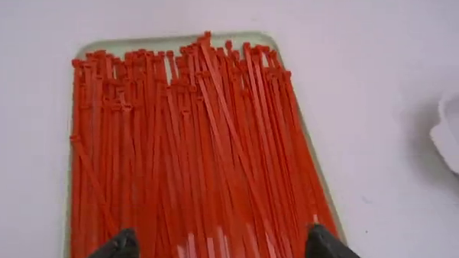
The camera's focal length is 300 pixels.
For the fingertips to be even with the shallow white plastic dish seen at (444, 134), the arm must advance 22 cm.
